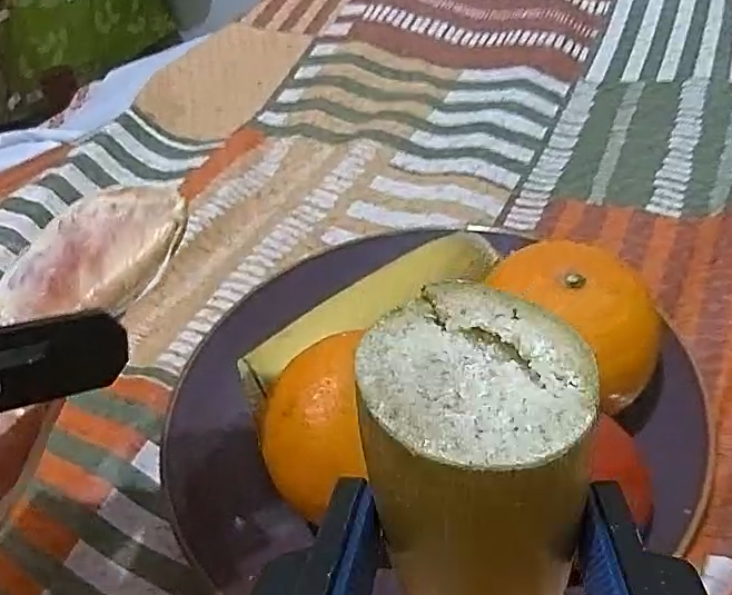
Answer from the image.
Between the point at (596, 235) and the point at (613, 39), the greater distance from the camera belongs to the point at (613, 39).
Of the point at (438, 581) and the point at (347, 298), the shallower in depth is the point at (438, 581).
Relative to the camera, the point at (689, 553) sits at a depth of 18.2 cm.
The range from the camera to the point at (474, 3) is 49.3 cm.
The camera is separated from the point at (145, 283) by 16.0 cm.
The straight-line distance between the point at (347, 298) and the point at (596, 235) is 13.5 cm.
Going straight from the point at (689, 553) to the point at (145, 283) covers 17.2 cm.
